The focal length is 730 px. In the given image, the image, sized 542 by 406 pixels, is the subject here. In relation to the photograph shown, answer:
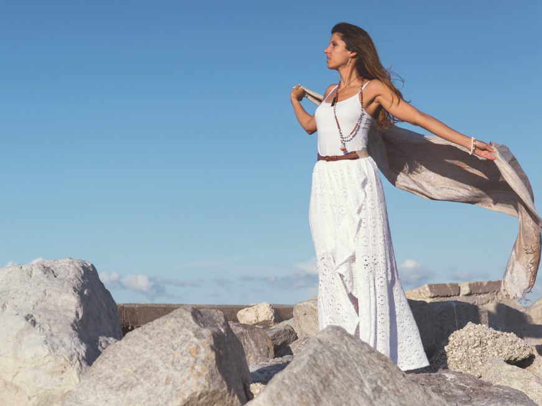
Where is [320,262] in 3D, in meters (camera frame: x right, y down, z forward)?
(0.37, 0.44, 5.43)

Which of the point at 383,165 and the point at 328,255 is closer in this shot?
the point at 328,255

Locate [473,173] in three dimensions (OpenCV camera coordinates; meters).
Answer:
(1.83, -0.26, 6.69)

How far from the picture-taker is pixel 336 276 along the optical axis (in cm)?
532

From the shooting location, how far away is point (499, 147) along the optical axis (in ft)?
19.9

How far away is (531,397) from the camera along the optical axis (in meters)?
5.35

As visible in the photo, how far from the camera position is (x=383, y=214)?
212 inches

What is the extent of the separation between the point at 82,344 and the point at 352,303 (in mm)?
1957

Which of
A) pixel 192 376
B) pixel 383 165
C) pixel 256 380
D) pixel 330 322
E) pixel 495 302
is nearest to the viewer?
pixel 192 376

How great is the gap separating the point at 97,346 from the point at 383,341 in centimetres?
201

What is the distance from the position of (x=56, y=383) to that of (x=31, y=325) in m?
0.45

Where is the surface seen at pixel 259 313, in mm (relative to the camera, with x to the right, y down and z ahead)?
(-147, 1364, 9071)

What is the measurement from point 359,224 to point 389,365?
154 cm

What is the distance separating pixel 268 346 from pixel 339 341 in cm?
339

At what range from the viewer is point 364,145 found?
544cm

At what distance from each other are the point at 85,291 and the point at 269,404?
2297 millimetres

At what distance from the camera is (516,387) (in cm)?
542

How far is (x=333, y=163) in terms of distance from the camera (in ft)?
17.6

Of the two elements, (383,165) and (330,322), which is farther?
(383,165)

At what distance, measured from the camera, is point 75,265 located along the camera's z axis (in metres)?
5.31

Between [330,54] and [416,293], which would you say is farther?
[416,293]

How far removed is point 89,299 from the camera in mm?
5159

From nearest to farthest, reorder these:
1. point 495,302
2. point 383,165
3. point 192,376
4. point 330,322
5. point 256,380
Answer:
point 192,376 → point 256,380 → point 330,322 → point 383,165 → point 495,302
